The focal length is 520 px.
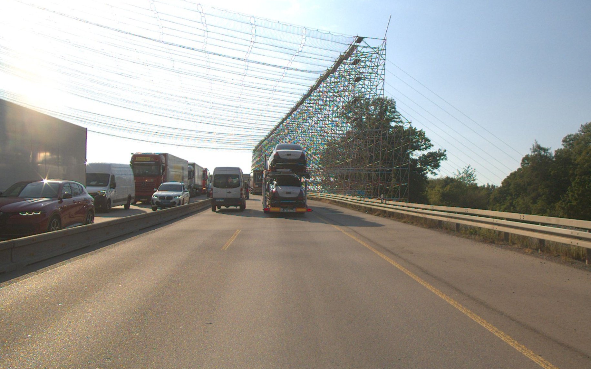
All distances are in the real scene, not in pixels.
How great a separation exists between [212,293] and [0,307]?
8.73ft

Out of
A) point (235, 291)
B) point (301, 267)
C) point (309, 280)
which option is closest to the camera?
point (235, 291)

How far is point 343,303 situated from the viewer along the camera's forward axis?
6907 millimetres

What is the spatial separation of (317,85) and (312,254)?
2677 inches

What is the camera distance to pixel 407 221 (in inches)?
955

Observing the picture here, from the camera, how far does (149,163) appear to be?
40492 millimetres

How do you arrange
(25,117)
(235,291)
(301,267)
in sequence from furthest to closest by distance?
(25,117), (301,267), (235,291)

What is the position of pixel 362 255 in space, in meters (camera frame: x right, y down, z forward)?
(1.50, 1.52, 11.61)

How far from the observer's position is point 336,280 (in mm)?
8639

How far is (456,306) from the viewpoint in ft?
22.4

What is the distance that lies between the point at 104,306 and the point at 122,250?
603 cm

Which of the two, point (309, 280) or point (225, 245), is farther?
point (225, 245)

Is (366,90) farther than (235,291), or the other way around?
(366,90)

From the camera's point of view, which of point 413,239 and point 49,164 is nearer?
point 413,239

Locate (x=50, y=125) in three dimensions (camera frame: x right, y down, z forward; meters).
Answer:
(-9.43, -2.17, 20.05)

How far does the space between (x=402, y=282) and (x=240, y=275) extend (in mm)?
2720

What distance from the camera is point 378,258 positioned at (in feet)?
37.1

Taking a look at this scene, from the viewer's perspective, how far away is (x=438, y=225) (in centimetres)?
2119

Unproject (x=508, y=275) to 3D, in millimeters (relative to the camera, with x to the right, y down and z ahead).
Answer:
(3801, 1540, 9258)

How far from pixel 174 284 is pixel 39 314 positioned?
7.25 ft

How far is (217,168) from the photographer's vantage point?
3088cm

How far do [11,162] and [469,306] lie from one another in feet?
50.9

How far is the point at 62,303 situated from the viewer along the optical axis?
265 inches
